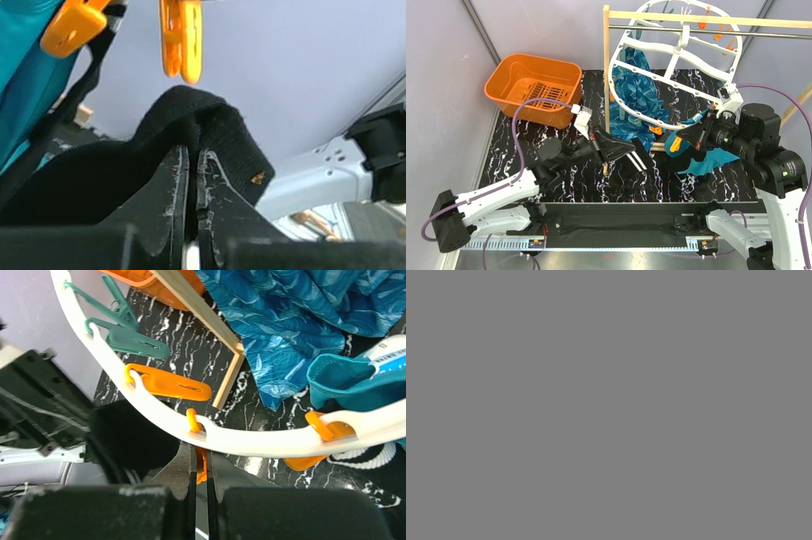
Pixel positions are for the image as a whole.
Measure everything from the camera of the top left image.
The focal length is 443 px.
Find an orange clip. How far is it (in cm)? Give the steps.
Pixel: (179, 41)
Endpoints: (161, 29), (201, 29)
Apparent size = 201 - 161 = 40 px
Physical size: about 2.2 cm
Depth = focal length * physical size / apparent size = 443 * 2.2 / 40 = 24.4 cm
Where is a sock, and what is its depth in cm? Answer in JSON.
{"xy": [177, 131], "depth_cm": 13.8}
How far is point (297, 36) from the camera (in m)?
0.718
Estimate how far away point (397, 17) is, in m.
0.701
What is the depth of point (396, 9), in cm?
69.5
